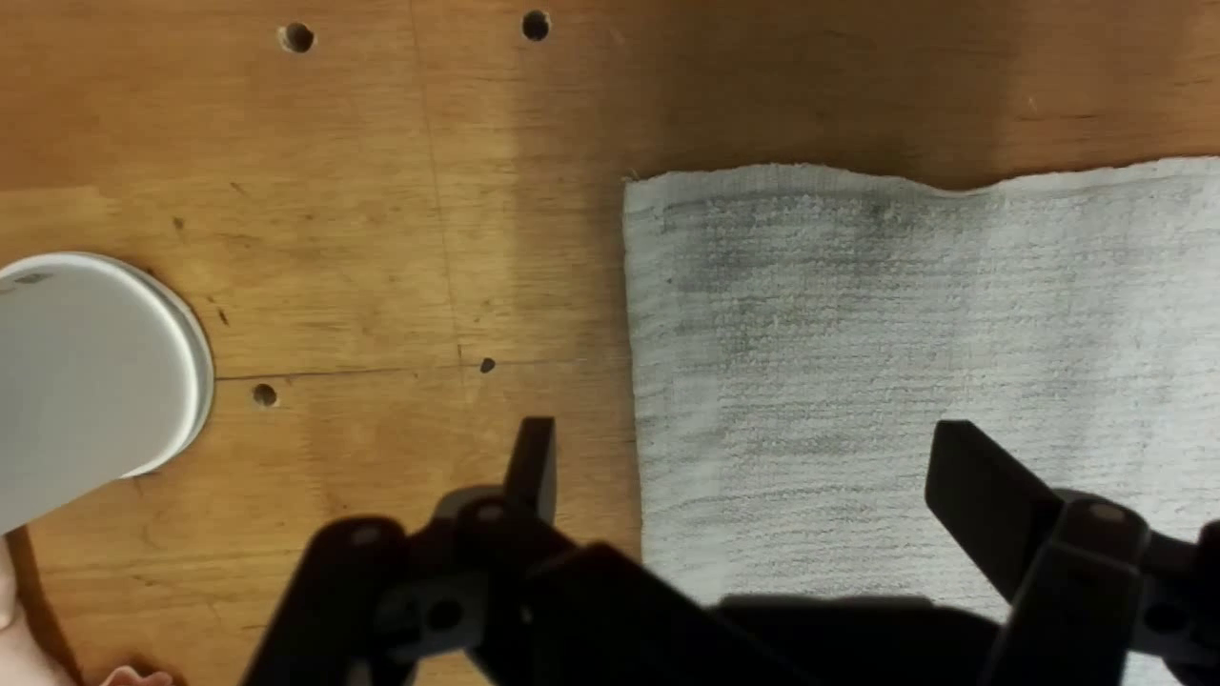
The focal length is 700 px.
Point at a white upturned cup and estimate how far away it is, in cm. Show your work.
Position in the image: (94, 372)
Opposite edges: (107, 256), (107, 483)
Size in the image = 483 - 256 = 227 px
Physical size ≈ 8.1 cm
Depth = focal length * physical size / size in the image = 700 * 8.1 / 227 = 25.0 cm
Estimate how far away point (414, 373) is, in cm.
27.0
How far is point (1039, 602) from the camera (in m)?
0.087
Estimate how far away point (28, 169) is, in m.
0.251
